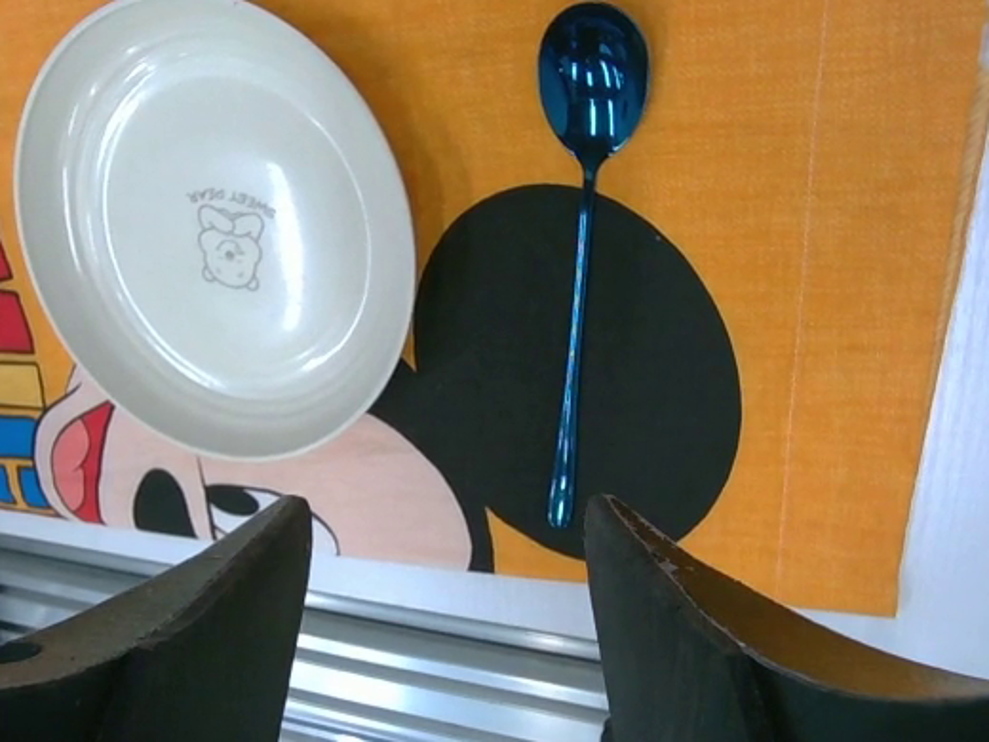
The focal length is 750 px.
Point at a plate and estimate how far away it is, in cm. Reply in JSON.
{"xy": [217, 225], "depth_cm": 33.6}
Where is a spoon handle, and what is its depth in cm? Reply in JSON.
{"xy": [567, 429], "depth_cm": 31.5}
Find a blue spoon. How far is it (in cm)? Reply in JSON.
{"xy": [592, 48], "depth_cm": 24.2}
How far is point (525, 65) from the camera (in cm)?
27.4
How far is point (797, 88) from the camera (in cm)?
25.0
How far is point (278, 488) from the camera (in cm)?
37.8
